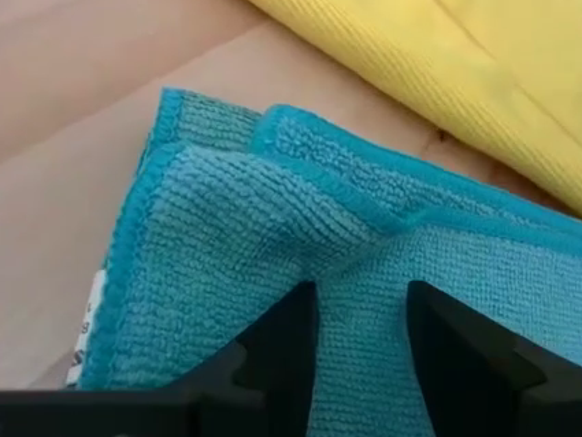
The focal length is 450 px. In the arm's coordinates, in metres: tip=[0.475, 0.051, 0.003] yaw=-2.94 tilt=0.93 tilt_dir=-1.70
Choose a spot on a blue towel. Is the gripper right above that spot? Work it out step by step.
Blue towel: at (353, 262)
Going straight down, the gripper lands at: (357, 302)
Gap right in the picture ≈ -0.002 m
Gap up in the picture ≈ 0.010 m
Picture right, in the arm's axes = (cos(yaw), sin(yaw)) = (cos(-2.94), sin(-2.94)) = (-0.980, -0.200)
Picture up, in the arm's axes = (-sin(yaw), cos(yaw)) = (0.200, -0.980)
Move = gap right × picture right + gap up × picture up = -0.002 × (-0.980, -0.200) + 0.010 × (0.200, -0.980) = (0.004, -0.009) m
Target = tip + move = (0.475, 0.051) + (0.004, -0.009) = (0.479, 0.042) m
Distance to move = √(0.004² + (-0.009)²) = 0.010 m
Lined up (within 0.02 m)? 0.010 < 0.02, so yes
